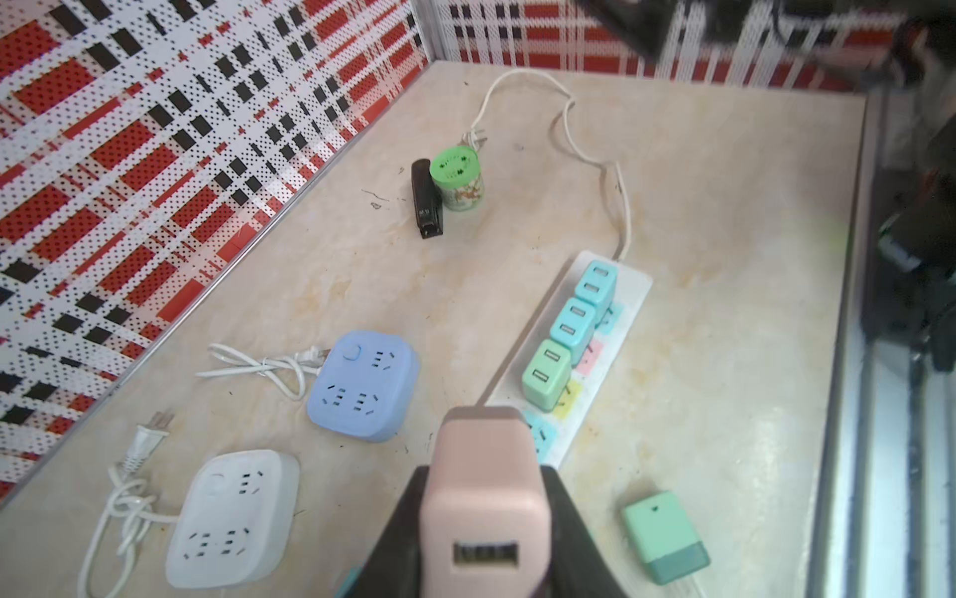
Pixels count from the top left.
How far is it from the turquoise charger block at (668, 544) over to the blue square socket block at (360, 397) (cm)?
27.6
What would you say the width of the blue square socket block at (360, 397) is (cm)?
10.2
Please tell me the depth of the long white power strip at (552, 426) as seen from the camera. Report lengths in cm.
28.1
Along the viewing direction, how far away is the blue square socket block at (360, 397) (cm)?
33.0
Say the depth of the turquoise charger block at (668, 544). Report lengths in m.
0.230
